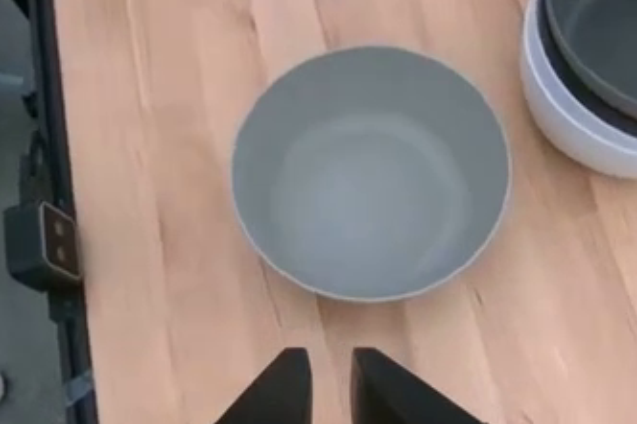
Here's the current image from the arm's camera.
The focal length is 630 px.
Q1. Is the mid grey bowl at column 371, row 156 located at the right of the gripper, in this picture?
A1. Yes

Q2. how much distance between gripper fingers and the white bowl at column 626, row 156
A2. About 29.0 centimeters from the white bowl at column 626, row 156.

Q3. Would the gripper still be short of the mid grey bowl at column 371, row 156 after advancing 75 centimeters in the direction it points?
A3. No

